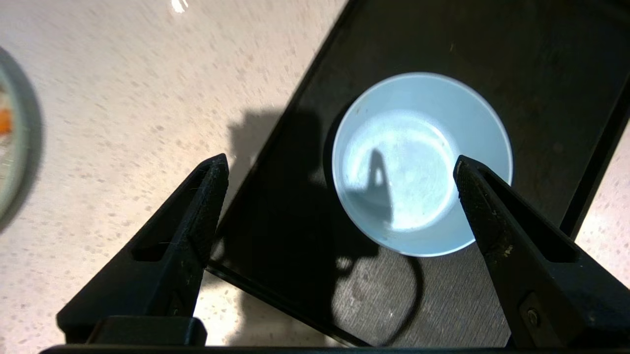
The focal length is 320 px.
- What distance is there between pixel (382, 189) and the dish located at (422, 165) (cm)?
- Around 3.7 centimeters
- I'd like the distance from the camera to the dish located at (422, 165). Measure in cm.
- Around 25.3 centimeters
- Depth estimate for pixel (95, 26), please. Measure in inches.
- Around 10.4 inches
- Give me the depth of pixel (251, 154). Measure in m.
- Around 0.262 meters
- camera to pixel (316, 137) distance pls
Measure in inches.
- Around 10.4 inches
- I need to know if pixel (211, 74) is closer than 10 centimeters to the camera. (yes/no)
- No
